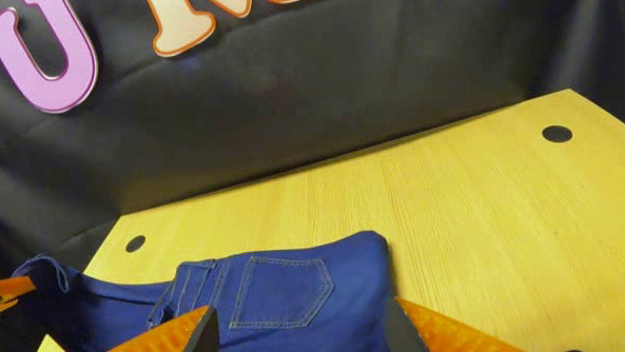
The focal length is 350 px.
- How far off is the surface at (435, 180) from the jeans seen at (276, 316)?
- Roughly 31.6cm.
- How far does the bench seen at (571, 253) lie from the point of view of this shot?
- Roughly 29.4cm.
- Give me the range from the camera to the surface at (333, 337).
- Roughly 32.6cm.
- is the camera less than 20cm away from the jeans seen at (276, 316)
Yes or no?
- No.
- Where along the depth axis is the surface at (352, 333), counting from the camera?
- Roughly 32.4cm.
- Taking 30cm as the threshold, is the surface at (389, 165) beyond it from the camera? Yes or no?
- Yes.
